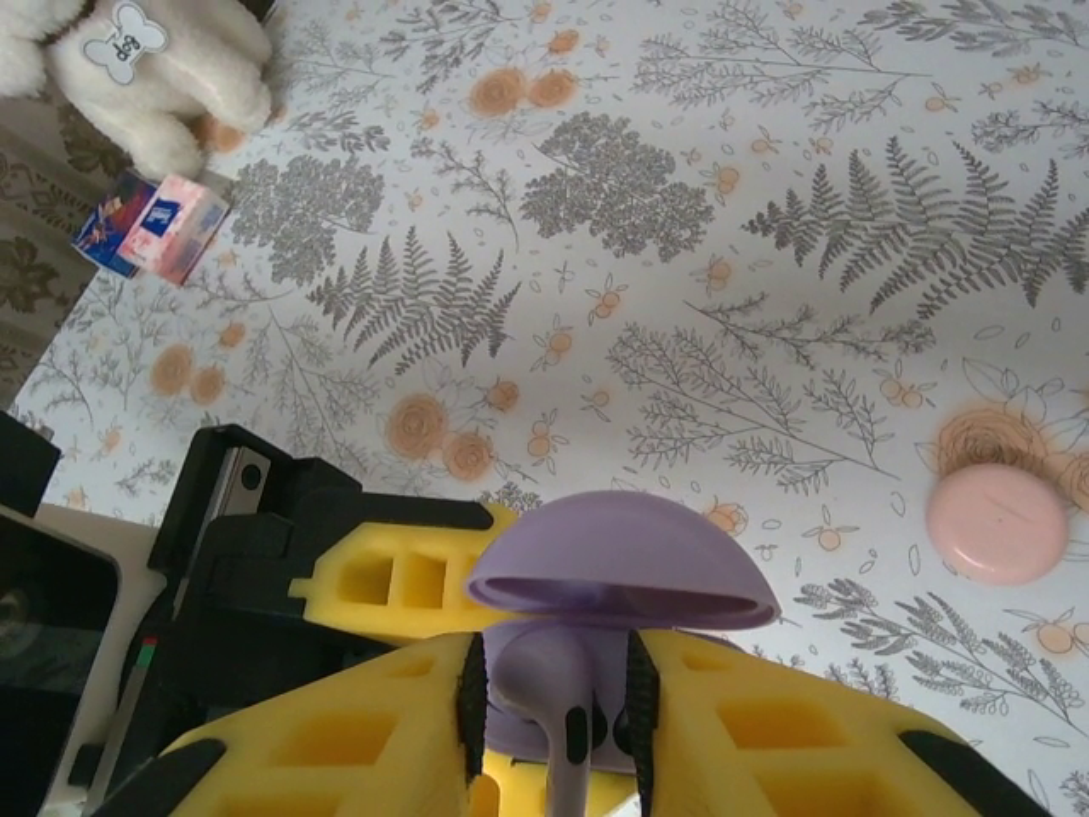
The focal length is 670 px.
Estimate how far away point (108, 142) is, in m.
0.576
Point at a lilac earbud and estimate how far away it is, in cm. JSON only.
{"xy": [541, 679], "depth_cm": 9.5}
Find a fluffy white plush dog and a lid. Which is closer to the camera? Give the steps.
Fluffy white plush dog: pixel (213, 58), depth ≈ 48.9 cm
Lid: pixel (618, 557), depth ≈ 9.4 cm
Comparison: 9.4 < 48.9
Answer: lid
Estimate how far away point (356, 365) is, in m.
0.423
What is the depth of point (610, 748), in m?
0.099
